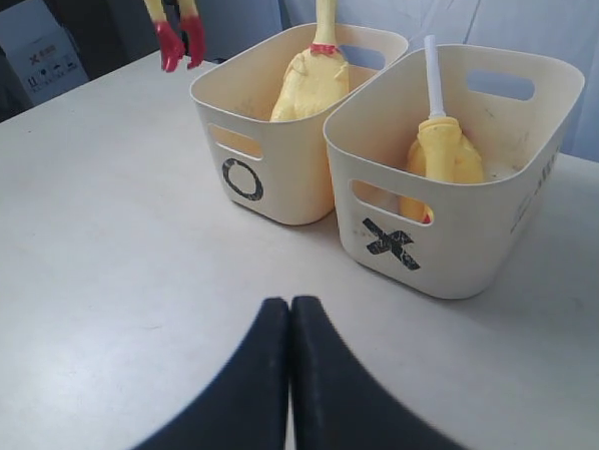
Prompt: quick q: point x=437, y=289 farther from cam than point x=554, y=410?
Response: yes

Prompt: Which is closer to where the photo was taken from, point x=481, y=25 or point x=551, y=120?
Response: point x=551, y=120

Prompt: Guess how far point x=54, y=193 is from the lens. (in cm)
Response: 66.3 cm

Prompt: Point x=302, y=274 from point x=551, y=120, distance? (in cm)
Response: 29.8 cm

Prompt: how far apart point x=554, y=410 and point x=481, y=25
(in cm)
Response: 55.3 cm

